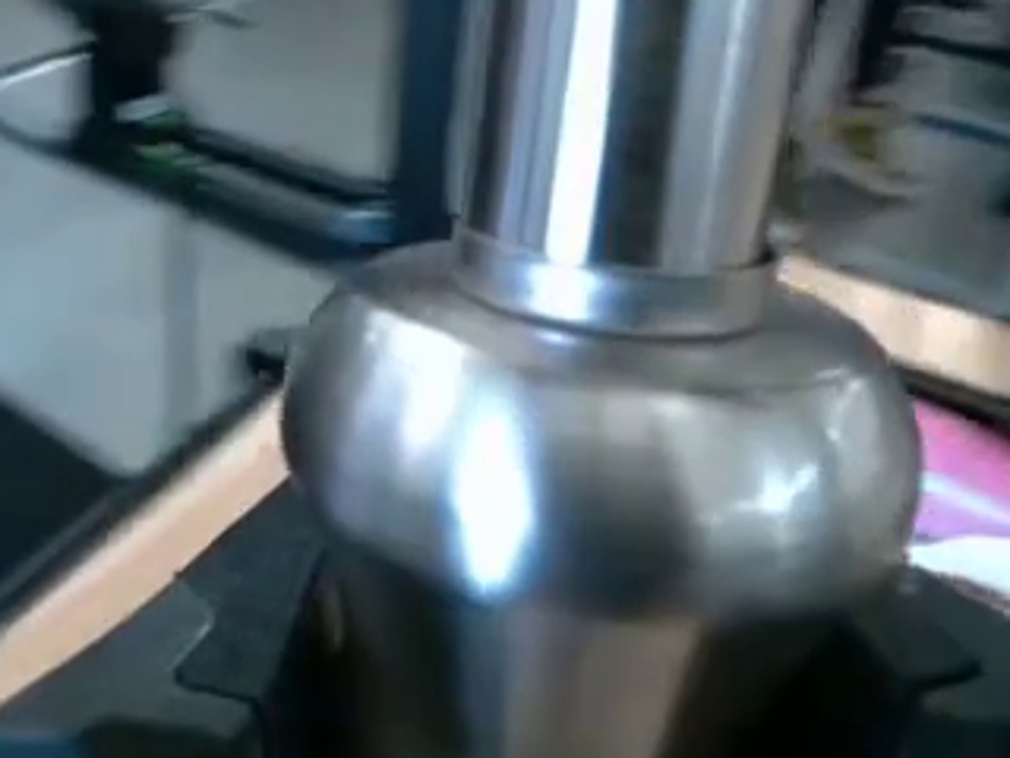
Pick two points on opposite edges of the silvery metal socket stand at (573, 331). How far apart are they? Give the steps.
Physical size ≈ 4.0 cm
Edges: (307, 331), (863, 331)
Apparent size = 863 - 307 = 556 px
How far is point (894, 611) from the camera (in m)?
0.068
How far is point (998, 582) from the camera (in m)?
0.423
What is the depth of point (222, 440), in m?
0.482
